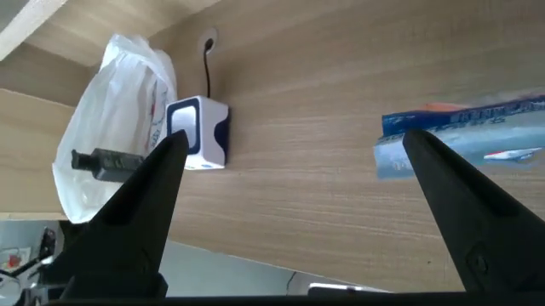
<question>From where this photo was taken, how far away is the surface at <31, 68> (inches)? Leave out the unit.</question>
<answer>30</answer>
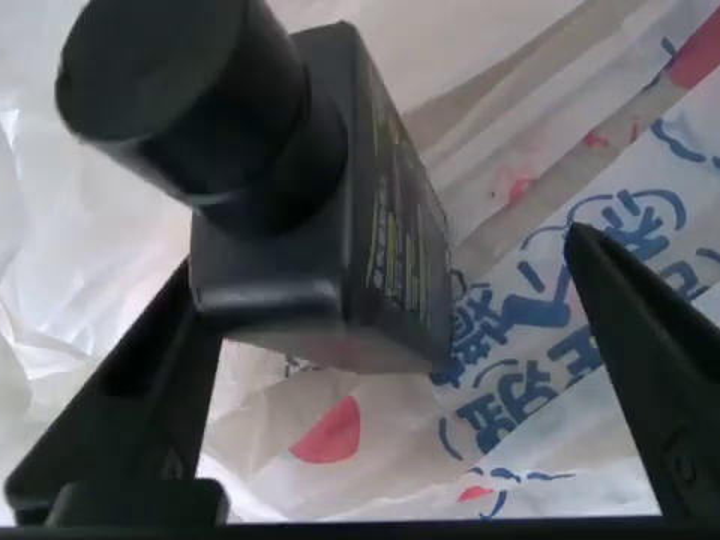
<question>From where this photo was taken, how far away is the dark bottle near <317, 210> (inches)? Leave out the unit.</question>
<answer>3</answer>
